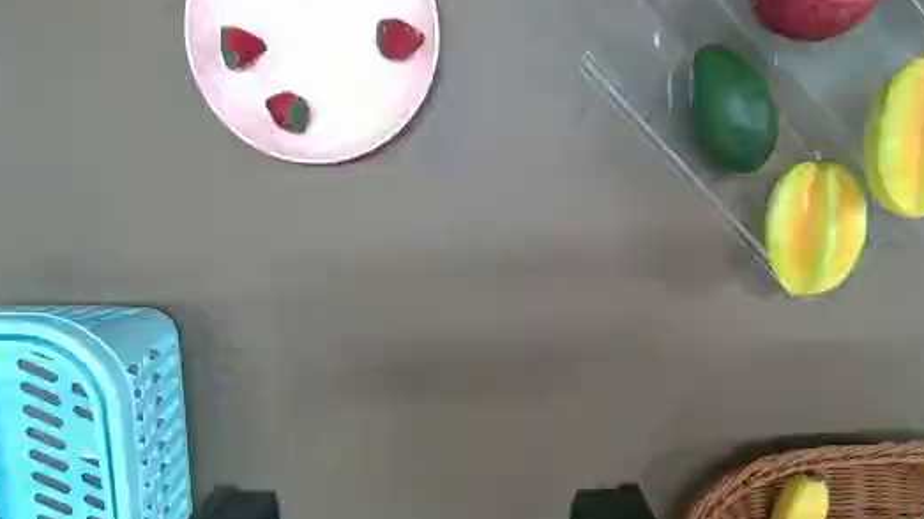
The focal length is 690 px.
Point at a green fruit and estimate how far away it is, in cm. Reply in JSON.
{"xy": [728, 96], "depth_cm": 49.0}
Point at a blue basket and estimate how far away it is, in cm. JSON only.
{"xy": [46, 449], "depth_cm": 61.9}
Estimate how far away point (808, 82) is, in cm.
56.6
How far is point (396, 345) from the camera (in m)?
0.61
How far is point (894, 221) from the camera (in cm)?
59.1
